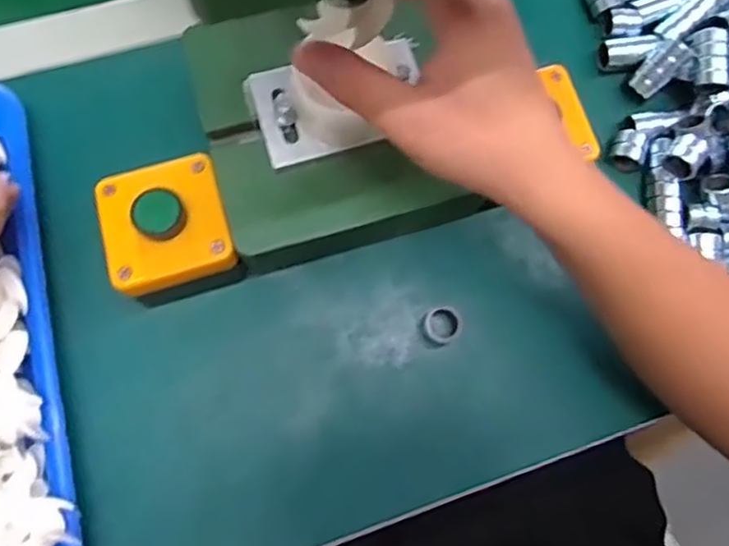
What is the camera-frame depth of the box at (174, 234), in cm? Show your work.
Opposite edges: (102, 245), (225, 211)
Physical span across the view ≈ 7.6 cm
Span in pixels = √((225 − 102)² + (245 − 211)²) = 128 px
Focal length ≈ 640 px
Distance from the camera = focal length × physical span ÷ span in pixels = 640 × 7.6 ÷ 128 = 38.0 cm
